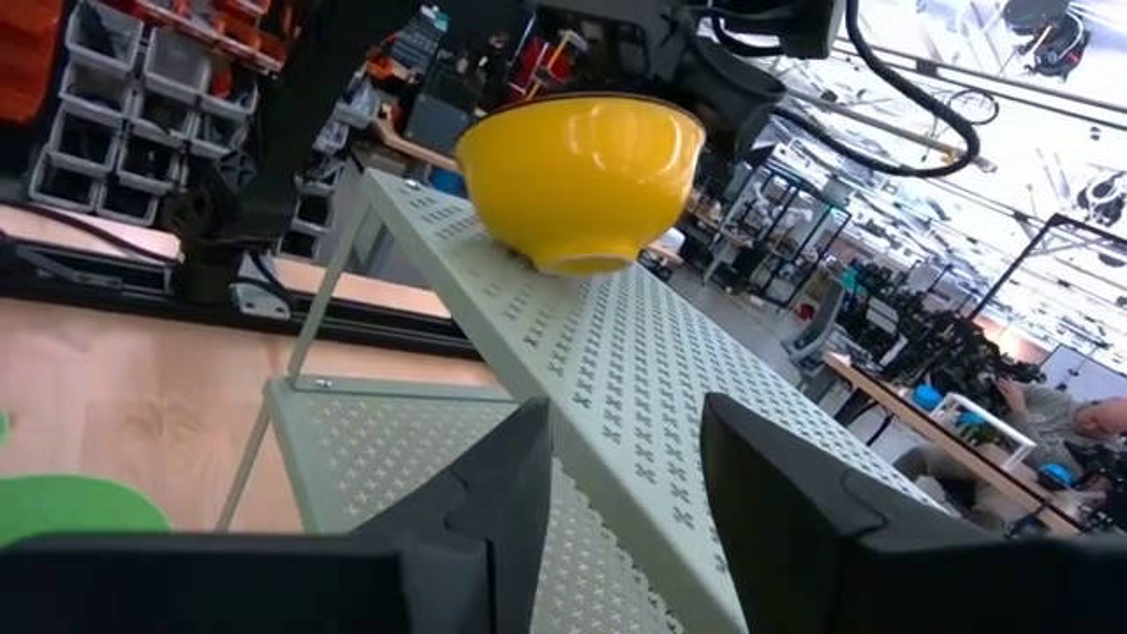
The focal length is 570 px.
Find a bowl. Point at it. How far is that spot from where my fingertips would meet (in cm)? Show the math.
Where the fingertips would meet: at (622, 413), depth ≈ 10.9 cm
Bowl: at (576, 161), depth ≈ 23.2 cm
Forward = object depth − fingertip depth = 23.2 − 10.9 = 12.3 cm
Right of the fingertips ≈ -0.7 cm
Down from the fingertips ≈ -8.2 cm
Distance = √(forward² + right² + down²) = √(12.3² + (-0.7)² + (-8.2)²) = 14.8 cm
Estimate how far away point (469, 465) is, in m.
0.075
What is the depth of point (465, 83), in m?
2.260
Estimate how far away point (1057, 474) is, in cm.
220.0
